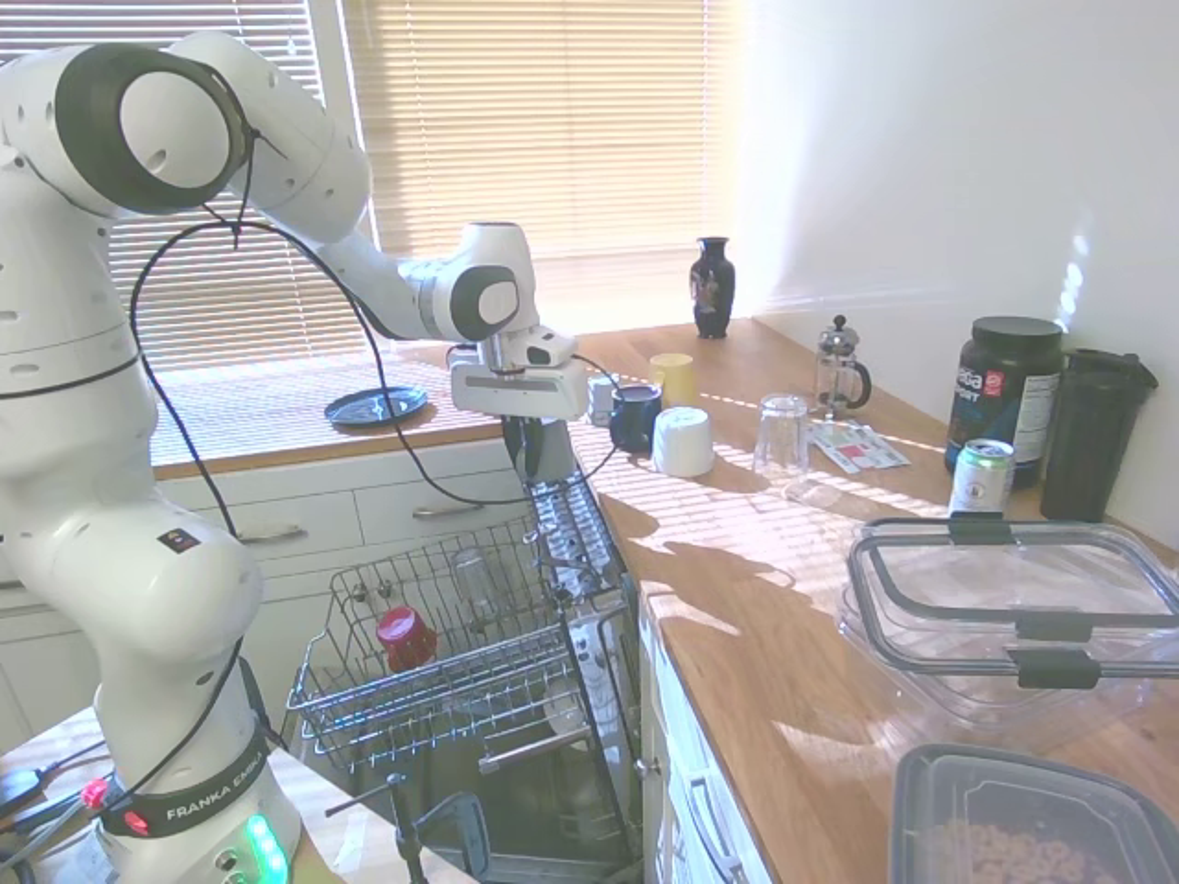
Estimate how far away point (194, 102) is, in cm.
46.4
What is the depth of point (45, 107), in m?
0.455
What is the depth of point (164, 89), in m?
0.451
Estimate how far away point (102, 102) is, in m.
0.434
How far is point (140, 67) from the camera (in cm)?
44.4
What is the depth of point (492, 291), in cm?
83.0
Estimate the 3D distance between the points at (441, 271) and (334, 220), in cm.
17.9
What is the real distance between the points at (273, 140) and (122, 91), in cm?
14.6
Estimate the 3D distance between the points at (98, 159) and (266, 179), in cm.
15.7
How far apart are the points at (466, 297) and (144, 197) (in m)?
0.368
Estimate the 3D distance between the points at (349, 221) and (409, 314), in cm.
18.2
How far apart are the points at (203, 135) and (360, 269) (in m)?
0.347
